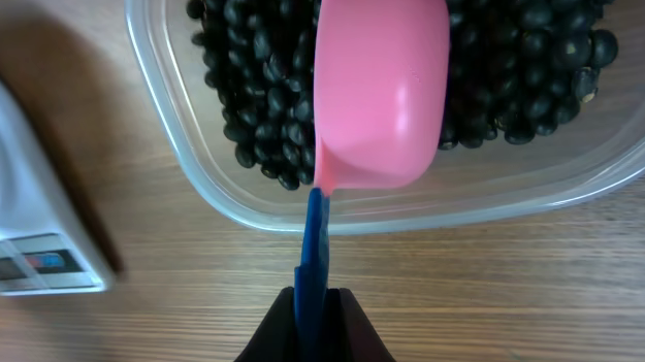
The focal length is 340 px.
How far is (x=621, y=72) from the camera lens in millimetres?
142

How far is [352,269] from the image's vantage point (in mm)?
217

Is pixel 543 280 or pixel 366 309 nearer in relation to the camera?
pixel 543 280

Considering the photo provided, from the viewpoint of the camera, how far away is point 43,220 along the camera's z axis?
24.4cm

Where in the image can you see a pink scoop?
(382, 90)

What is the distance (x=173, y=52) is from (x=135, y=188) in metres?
0.15

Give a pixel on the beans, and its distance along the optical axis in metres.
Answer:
(250,100), 0.134 metres

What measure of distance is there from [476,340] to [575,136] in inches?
5.38

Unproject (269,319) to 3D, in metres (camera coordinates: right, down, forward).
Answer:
(-0.011, 0.030, 0.072)

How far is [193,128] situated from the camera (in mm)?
128

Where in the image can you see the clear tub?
(198, 173)

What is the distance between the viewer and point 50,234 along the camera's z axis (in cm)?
25.0

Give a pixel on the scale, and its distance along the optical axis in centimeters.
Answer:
(34, 244), 26.2 centimeters

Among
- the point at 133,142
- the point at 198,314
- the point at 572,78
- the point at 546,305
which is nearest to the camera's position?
the point at 572,78

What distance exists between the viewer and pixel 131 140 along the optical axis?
224mm

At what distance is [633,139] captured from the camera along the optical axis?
3.56 inches

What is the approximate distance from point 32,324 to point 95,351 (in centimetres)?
8.2

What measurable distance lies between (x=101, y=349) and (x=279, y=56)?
375mm

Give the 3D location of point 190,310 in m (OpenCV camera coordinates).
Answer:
(-0.110, 0.108, 0.276)

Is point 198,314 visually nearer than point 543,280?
No

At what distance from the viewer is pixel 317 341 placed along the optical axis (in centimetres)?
7.1
